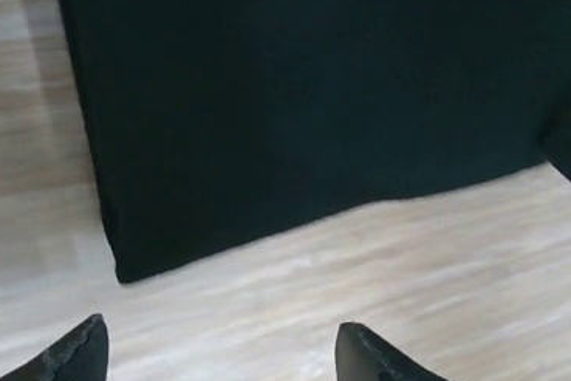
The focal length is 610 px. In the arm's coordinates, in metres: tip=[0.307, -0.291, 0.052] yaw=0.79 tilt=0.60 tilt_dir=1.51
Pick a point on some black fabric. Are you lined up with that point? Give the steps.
Black fabric: pixel (297, 51)
Where the gripper would land, going straight down: (172, 268)
Offset right in the image ≈ 0.037 m
Offset up in the image ≈ 0.058 m
Image right, in the arm's axes = (cos(yaw), sin(yaw)) = (cos(0.79), sin(0.79)) = (0.704, 0.710)
Image up, in the arm's axes = (-sin(yaw), cos(yaw)) = (-0.710, 0.704)
Move = offset right · image right + offset up · image up = 0.037 · (0.704, 0.710) + 0.058 · (-0.710, 0.704) = (-0.015, 0.067) m
New position = tip + move = (0.307, -0.291) + (-0.015, 0.067) = (0.292, -0.224) m
Length of the move = √((-0.015)² + 0.067²) = 0.069 m
Lined up (within 0.02 m)? 0.069 ≥ 0.02, so no
